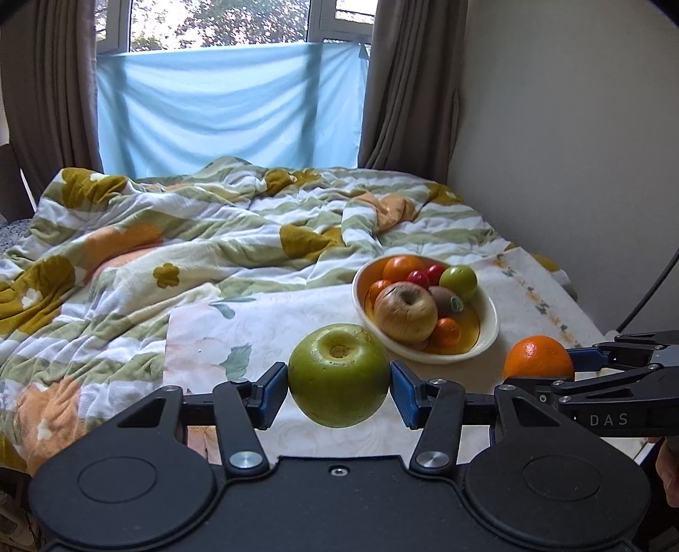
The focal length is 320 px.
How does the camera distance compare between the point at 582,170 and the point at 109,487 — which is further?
the point at 582,170

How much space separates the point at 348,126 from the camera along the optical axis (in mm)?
1462

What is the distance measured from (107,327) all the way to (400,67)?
57.01 inches

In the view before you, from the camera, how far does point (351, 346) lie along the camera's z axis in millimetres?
140

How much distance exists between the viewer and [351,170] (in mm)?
1334

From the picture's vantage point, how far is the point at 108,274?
24.70 inches

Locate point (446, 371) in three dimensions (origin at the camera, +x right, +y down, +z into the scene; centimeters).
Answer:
(12.5, 8.7, 34.7)

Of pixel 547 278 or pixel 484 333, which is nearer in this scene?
pixel 484 333

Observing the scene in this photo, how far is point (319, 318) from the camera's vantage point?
0.395 meters

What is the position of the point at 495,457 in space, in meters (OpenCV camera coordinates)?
(0.035, 0.036, 0.058)

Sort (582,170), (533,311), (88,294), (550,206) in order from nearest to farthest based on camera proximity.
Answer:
1. (533,311)
2. (88,294)
3. (582,170)
4. (550,206)

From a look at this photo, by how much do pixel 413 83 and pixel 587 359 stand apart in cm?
145.2

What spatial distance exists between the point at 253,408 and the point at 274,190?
1.105 m

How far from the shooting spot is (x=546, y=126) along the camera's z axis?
83.0cm

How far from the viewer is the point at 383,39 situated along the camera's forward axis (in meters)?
1.030

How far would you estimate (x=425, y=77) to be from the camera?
118.5cm

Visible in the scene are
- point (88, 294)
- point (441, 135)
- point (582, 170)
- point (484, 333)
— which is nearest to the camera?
point (484, 333)

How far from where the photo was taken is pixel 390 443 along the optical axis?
278 mm

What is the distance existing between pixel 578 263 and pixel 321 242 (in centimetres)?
85.6

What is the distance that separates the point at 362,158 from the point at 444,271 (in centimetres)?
125.8

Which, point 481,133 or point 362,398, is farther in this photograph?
point 481,133

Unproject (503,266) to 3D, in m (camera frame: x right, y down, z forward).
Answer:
(0.313, -0.057, 0.542)

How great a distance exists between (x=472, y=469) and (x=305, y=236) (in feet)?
2.547
